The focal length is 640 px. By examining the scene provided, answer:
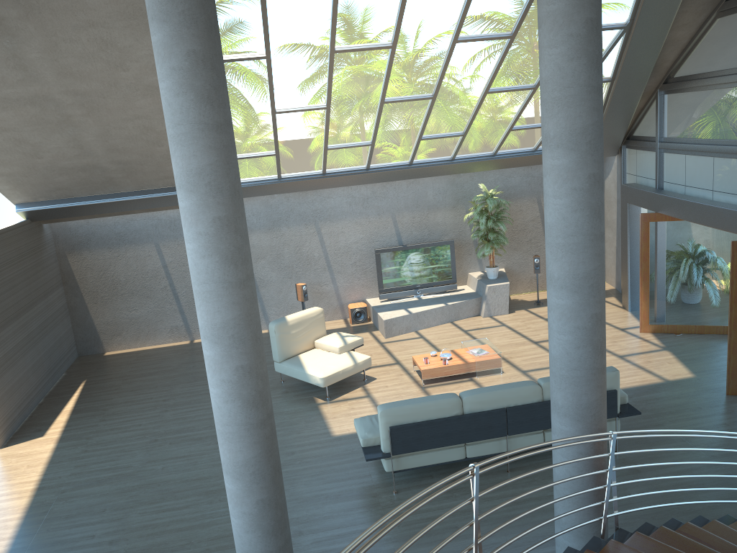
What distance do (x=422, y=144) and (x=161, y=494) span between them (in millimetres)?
6586

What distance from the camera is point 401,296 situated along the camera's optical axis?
12.5 metres

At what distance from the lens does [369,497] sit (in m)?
6.60

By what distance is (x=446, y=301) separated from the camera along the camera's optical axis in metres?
12.1

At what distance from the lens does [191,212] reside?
370 cm

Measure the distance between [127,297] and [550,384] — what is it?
956 cm

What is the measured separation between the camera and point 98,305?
39.5 ft

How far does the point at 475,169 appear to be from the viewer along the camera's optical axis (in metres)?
11.7

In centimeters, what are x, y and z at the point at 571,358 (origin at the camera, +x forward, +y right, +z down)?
(431, 137, 55)

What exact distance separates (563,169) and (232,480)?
114 inches

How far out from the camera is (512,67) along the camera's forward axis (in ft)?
28.6

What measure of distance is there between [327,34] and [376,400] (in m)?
4.81

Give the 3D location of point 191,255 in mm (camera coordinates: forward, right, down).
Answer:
(3791, -1050, -126)

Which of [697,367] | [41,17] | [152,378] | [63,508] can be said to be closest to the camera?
[41,17]

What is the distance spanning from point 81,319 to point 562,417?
1015 cm

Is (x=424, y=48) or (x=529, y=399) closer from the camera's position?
(x=529, y=399)

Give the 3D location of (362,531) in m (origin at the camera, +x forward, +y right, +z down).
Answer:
(6.06, -0.06, 2.42)

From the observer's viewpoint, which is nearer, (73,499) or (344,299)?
(73,499)

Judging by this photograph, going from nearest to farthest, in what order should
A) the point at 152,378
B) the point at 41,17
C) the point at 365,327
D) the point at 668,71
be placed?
the point at 41,17, the point at 668,71, the point at 152,378, the point at 365,327

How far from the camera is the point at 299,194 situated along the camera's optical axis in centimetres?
1219

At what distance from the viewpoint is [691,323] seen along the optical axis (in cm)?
1018

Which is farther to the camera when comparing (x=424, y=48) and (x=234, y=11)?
(x=424, y=48)

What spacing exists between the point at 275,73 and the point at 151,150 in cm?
258
